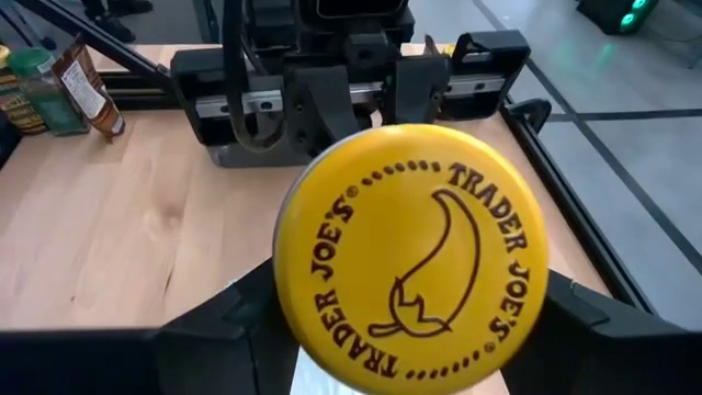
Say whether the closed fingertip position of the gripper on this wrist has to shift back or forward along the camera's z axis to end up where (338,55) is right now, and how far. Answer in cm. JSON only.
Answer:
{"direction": "forward", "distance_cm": 7.3}

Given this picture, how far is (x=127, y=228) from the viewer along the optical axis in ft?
1.338

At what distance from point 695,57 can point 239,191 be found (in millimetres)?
3608

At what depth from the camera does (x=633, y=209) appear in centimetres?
161.0

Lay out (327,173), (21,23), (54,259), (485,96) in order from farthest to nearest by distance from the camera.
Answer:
(21,23), (54,259), (485,96), (327,173)

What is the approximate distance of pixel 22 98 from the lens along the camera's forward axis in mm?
450

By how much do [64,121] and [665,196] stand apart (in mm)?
2247

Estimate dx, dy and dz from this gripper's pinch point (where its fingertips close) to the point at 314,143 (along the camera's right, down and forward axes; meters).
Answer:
(-0.029, -0.046, 0.079)

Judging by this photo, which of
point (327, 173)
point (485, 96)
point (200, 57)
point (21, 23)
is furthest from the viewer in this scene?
point (21, 23)

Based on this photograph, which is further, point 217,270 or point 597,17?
point 597,17

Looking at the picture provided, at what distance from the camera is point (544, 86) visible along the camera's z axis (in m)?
2.217

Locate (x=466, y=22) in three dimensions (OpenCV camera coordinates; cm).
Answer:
(88.4, -129.3, 265.1)

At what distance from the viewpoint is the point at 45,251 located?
38.3 cm

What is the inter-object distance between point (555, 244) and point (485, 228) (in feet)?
1.435

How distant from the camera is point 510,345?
0.220 ft

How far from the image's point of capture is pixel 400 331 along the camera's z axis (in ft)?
0.216

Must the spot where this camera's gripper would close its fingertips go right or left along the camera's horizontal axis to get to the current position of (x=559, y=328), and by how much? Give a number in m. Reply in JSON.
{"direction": "right", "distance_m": 0.028}

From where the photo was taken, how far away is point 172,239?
0.404 m

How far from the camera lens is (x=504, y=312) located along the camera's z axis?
67mm

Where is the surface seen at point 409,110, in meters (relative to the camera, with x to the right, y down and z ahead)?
(0.029, -0.041, 0.172)

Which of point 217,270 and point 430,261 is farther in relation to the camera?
point 217,270

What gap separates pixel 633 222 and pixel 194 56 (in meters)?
1.938

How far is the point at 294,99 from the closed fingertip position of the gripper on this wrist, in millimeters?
97

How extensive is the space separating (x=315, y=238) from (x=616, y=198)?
2.023m

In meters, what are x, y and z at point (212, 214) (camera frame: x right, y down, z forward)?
(-0.165, 0.024, 0.429)

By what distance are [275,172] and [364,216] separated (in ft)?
1.403

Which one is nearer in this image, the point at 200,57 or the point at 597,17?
the point at 200,57
